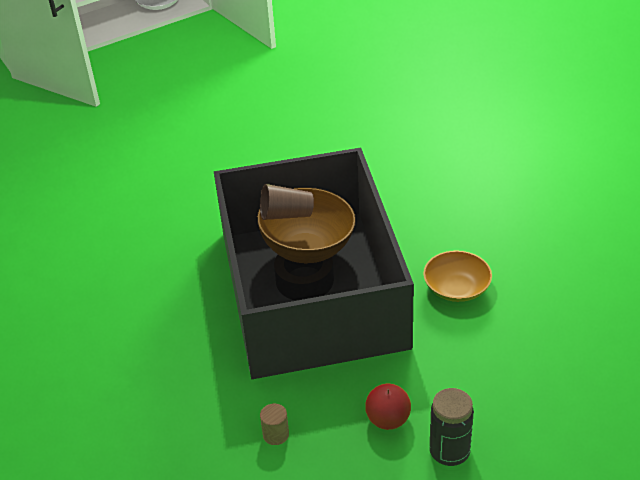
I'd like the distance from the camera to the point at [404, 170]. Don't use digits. Two hundred twenty-two centimetres
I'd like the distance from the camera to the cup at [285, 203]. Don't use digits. One hundred eighty-nine centimetres
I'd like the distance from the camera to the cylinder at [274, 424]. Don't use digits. One hundred sixty-five centimetres
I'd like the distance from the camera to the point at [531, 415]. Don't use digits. One hundred seventy-one centimetres
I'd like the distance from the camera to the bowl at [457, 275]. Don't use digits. One hundred ninety-six centimetres
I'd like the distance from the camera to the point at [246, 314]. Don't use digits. One hundred sixty-nine centimetres
